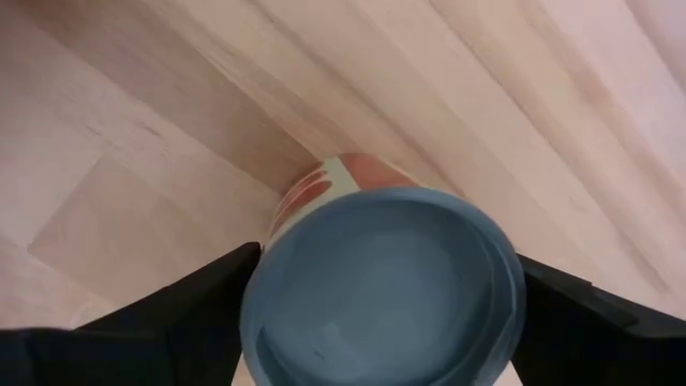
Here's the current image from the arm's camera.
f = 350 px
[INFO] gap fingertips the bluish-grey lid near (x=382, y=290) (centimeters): 2
